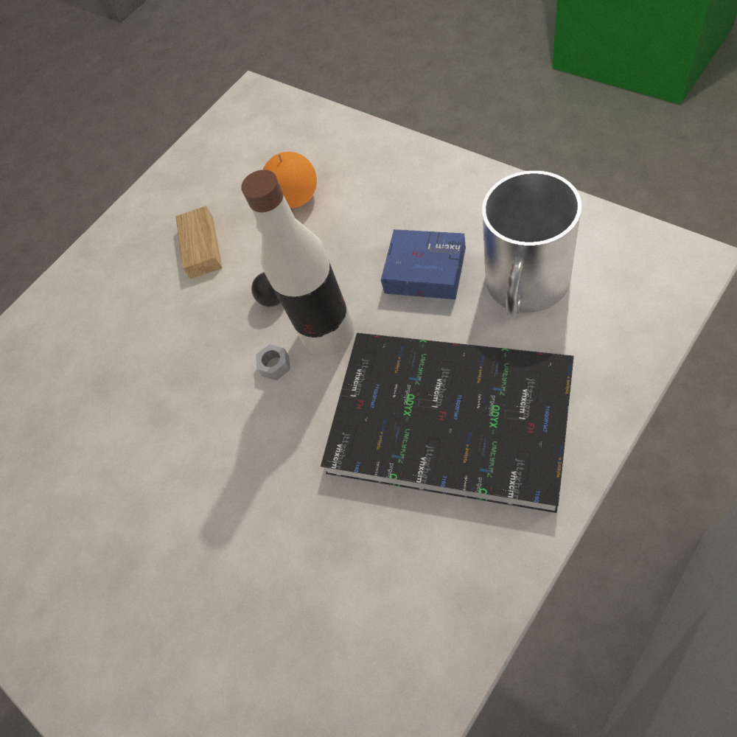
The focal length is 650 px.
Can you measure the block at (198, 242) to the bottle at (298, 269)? 26.4 cm
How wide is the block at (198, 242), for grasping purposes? 4.5 cm
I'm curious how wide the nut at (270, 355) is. 3.5 cm
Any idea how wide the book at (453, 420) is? 15.2 cm
